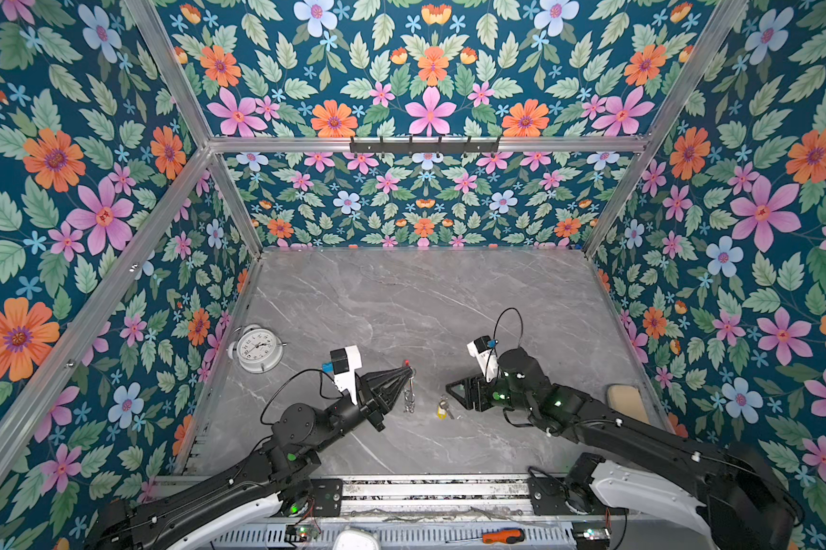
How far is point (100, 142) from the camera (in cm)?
64.6
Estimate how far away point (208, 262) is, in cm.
100.1
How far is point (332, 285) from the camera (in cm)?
113.9
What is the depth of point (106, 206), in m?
0.66
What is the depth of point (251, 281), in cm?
120.3
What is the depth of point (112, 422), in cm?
67.8
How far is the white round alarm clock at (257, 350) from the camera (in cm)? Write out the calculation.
Real size ≈ 13.8 cm
Edge pixels: (232, 341), (282, 358)
Size in the image = √((282 − 232)² + (358 − 341)²) = 53 px
Focal length ≈ 350 px
Distance = focal length × real size / size in the image = 350 × 13.8 / 53 = 91.1 cm
